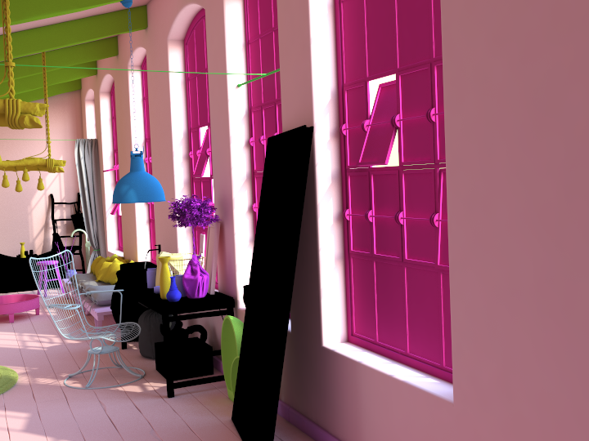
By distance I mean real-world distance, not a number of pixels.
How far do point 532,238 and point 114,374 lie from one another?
5244 mm

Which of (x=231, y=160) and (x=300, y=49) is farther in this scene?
(x=231, y=160)

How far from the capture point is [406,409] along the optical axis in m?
4.05

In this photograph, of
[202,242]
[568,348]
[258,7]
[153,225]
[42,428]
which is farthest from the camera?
[153,225]

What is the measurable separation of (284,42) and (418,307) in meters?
2.23

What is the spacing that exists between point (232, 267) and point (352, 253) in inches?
77.9

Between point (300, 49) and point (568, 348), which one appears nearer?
point (568, 348)

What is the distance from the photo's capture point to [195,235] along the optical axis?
27.9 feet

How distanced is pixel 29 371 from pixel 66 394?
110 cm

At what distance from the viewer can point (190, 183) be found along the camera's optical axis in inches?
336

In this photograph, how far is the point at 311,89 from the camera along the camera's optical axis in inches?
194

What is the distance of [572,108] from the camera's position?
9.14ft

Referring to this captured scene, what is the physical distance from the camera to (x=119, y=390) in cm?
666

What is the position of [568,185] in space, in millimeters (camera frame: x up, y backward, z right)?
(137, -2828, 1081)

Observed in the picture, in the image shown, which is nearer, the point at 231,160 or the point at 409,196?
the point at 409,196

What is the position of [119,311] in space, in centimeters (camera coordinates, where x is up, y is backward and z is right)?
(-107, -857, -205)

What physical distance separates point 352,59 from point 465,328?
6.97 ft

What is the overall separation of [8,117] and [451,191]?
3.04 metres

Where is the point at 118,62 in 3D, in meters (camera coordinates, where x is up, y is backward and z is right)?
(2.41, -11.07, -2.68)

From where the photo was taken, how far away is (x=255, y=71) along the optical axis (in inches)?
254

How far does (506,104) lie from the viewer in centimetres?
313

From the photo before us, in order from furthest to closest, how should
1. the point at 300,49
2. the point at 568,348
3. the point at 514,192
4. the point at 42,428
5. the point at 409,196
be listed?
the point at 42,428, the point at 300,49, the point at 409,196, the point at 514,192, the point at 568,348

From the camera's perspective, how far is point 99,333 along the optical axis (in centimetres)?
723
